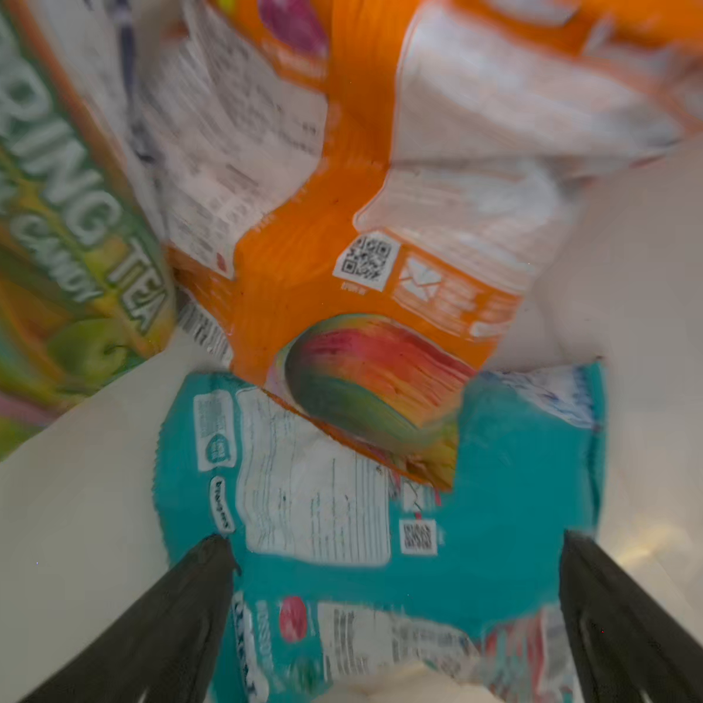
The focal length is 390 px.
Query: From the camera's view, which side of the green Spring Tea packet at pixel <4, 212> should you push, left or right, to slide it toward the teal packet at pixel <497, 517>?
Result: left
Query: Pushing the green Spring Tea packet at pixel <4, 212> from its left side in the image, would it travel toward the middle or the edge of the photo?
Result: the middle
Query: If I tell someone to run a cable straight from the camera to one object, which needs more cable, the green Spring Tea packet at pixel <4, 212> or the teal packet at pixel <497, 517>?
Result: the teal packet
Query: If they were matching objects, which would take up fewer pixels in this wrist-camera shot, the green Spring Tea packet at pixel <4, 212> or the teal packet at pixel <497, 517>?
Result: the teal packet
